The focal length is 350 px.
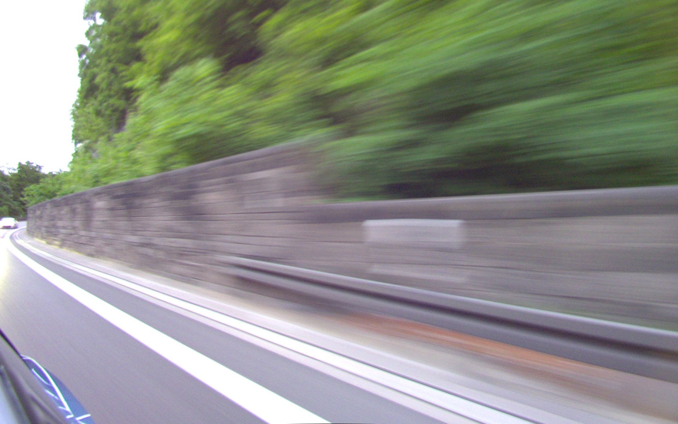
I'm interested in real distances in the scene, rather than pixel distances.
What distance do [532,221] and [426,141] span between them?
135 inches

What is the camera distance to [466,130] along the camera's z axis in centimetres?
643

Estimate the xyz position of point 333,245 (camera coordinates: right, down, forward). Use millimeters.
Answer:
(2, 471, 4897)

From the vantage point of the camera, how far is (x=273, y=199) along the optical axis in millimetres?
5573

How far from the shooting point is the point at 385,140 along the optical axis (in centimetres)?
659

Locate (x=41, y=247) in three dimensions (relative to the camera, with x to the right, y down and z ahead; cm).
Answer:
(-1644, 198, 1980)

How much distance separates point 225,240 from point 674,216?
241 inches

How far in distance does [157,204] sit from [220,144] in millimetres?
3737

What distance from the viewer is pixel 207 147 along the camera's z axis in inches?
430

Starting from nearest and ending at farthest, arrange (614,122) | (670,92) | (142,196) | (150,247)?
(670,92) < (614,122) < (150,247) < (142,196)

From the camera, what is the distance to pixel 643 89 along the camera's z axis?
4.60 metres

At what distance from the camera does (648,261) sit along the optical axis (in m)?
3.28

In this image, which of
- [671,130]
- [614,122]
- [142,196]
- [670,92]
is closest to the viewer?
[670,92]

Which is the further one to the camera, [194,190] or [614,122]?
[194,190]

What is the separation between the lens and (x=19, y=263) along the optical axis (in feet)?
40.5

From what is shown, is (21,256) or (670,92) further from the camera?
(21,256)

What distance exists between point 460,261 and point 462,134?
2856mm

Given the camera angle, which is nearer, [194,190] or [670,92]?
[670,92]

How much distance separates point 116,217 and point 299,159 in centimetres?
868

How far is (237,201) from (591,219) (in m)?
5.18

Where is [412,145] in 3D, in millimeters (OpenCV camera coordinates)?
(1630, -1324, 7312)

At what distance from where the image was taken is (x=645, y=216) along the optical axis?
332 centimetres

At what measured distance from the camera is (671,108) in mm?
5983
